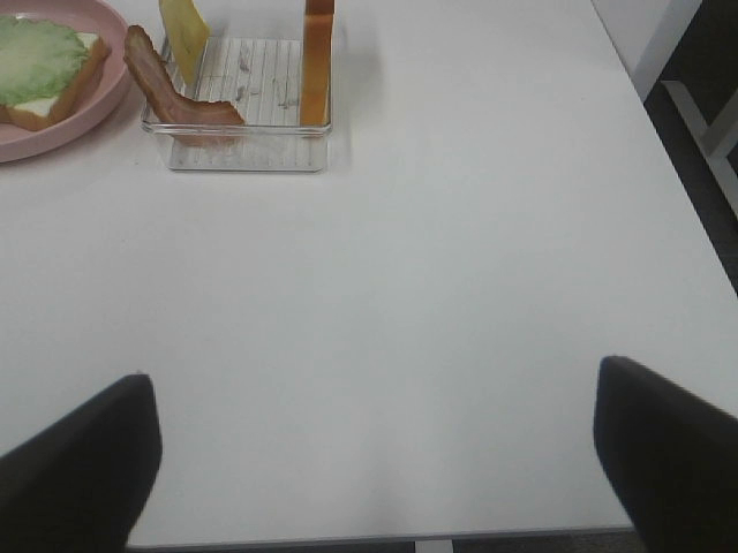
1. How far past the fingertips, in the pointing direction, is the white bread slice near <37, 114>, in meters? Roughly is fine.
0.35
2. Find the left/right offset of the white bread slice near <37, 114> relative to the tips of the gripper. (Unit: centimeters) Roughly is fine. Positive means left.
+24
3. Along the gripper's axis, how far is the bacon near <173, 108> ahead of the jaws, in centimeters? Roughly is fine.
34
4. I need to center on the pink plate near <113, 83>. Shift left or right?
left
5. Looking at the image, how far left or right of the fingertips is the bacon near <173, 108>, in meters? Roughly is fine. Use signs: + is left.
+0.14
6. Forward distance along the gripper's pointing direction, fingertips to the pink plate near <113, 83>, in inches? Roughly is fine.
14
